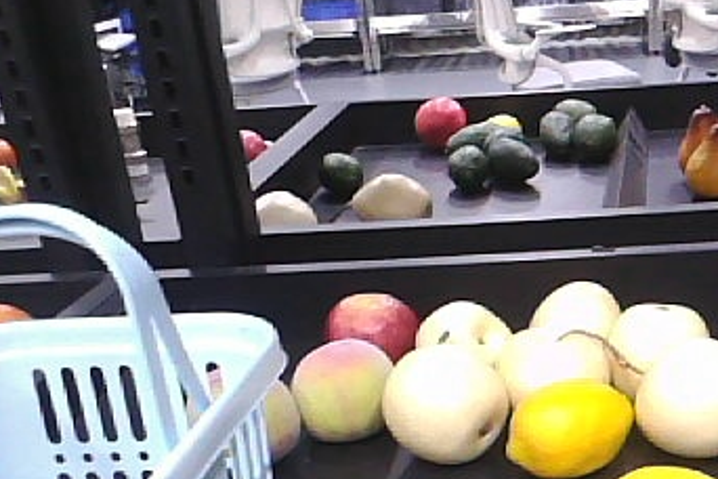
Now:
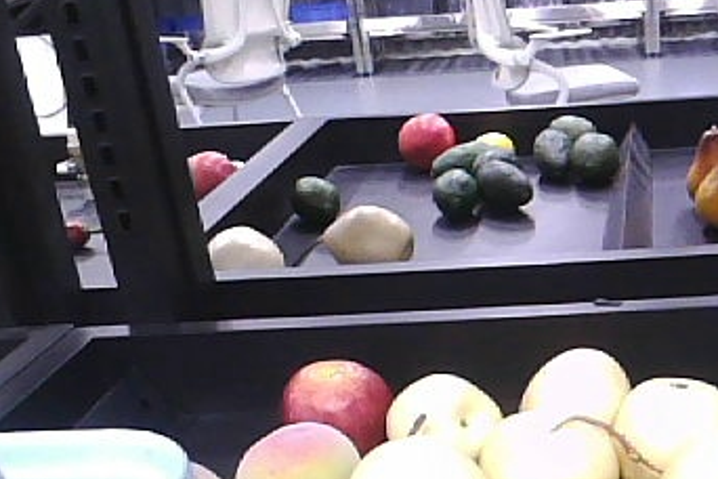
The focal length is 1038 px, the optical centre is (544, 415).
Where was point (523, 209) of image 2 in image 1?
[530, 181]
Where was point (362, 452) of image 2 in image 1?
[396, 359]
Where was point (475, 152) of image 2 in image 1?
[486, 131]
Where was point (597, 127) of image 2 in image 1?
[597, 109]
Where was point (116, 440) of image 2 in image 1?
[217, 321]
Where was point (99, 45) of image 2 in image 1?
[171, 24]
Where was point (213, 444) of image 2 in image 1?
hidden
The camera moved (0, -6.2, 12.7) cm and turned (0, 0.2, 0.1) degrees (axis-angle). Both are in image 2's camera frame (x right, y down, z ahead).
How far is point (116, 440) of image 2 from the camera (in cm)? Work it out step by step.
In image 1: (217, 321)
Lens distortion: small
Corrected for the turn = (217, 321) rotated by (0, -0.2, -0.1) degrees = (213, 321)
Parallax in y = 321 − 440 = -119 px
Pixels from centre = 321 − 415 = -94 px
Depth = (focal length × move down − pixels from centre × move ahead) / parallax = (1038 × (-6.2) − (-94) × 12.7) / (-119) = (-6435.6 − (-1193.8)) / (-119) = -5241.8 / (-119) = 44.0 cm
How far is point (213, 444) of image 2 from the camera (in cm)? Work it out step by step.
In image 1: hidden, so can't triangulate
Depth by eye ≈ 78.7 cm
